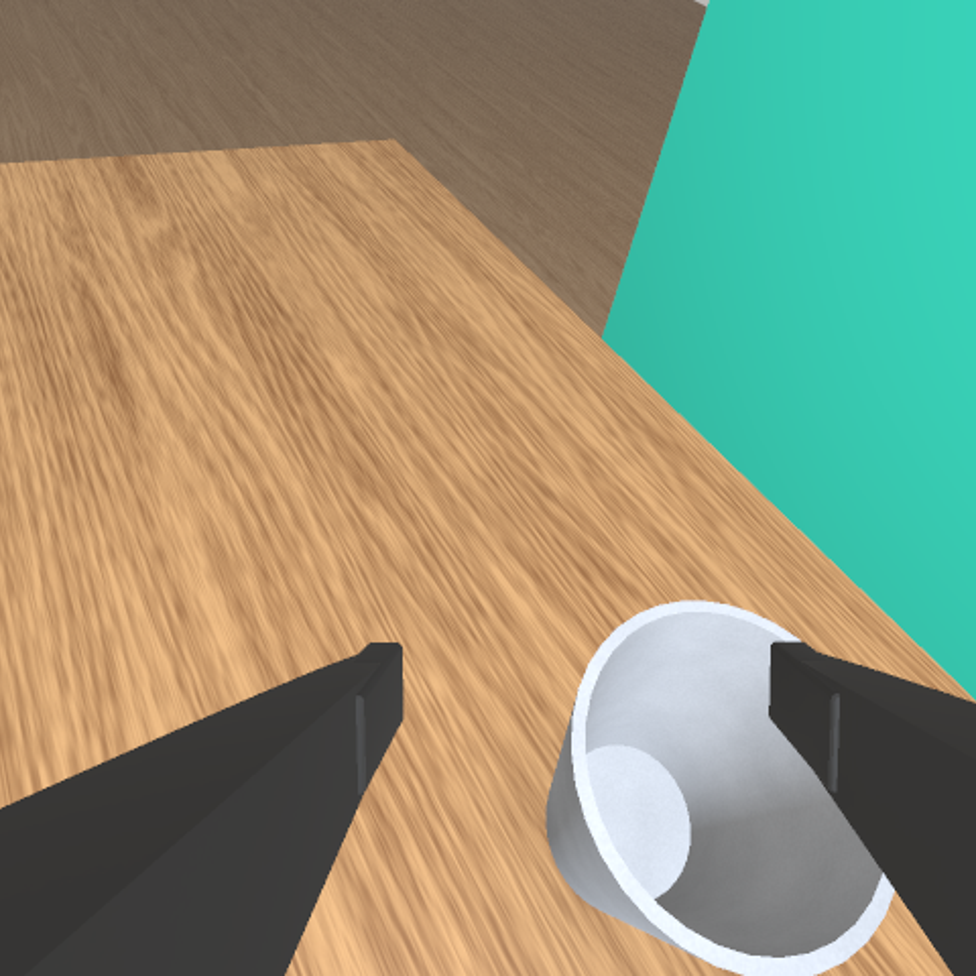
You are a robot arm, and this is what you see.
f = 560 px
distance from fingertips to the cup (centimetres)	8
fingertip-to-pixel x=312, y=232 lateral offset (centimetres; use signs: + is left)	+16
pixel x=458, y=893 lateral side relative to the gripper	left
finger-to-pixel x=310, y=303 gap (centimetres)	28
gripper-frame up/down to pixel x=458, y=893 (centimetres; positive means up)	-7
